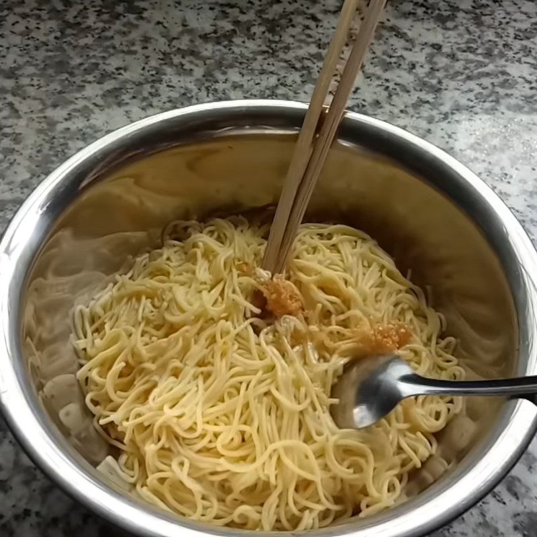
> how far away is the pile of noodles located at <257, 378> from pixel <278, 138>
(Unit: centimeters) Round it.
I'd say 12 centimeters.
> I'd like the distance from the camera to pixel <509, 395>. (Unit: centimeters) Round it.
Approximately 46 centimeters.
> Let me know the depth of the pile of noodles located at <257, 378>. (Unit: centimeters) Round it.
It's roughly 52 centimeters from the lens.
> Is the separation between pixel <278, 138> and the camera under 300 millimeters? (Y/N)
N
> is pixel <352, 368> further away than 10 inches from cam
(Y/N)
Y
